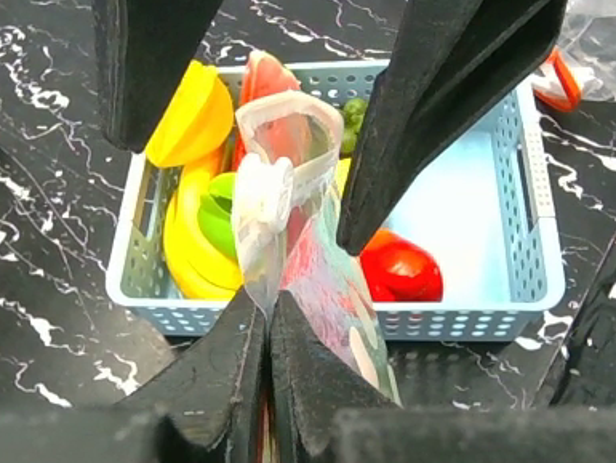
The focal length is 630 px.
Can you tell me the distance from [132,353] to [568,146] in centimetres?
39.9

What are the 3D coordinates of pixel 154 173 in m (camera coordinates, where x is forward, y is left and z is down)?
(0.480, 0.119, -0.045)

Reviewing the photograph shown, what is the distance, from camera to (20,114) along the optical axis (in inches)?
24.31

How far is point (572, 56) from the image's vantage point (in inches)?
19.64

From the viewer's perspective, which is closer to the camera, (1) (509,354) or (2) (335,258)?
(2) (335,258)

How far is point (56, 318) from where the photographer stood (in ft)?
1.647

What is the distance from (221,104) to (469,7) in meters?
0.377

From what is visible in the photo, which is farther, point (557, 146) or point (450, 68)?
point (557, 146)

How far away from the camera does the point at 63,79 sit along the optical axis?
2.085ft

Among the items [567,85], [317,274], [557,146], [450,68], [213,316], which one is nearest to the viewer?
[450,68]

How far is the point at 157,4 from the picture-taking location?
0.547 ft

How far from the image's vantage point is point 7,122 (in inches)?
24.13

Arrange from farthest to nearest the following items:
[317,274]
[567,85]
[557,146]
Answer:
[557,146] > [567,85] > [317,274]

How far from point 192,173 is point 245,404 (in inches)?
15.66

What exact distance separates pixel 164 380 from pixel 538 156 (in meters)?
0.401

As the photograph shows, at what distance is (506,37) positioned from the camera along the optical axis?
143 mm

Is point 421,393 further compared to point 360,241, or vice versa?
point 421,393

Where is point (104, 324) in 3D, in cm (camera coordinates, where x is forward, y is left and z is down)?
(49.6, 16.3, 7.4)

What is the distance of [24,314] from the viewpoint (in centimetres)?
50.6

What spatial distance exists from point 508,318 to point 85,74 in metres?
0.478

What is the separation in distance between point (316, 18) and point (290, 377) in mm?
603

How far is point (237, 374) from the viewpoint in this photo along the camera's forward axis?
9.3 centimetres

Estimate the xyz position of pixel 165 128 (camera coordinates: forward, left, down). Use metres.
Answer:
(0.454, 0.104, -0.075)
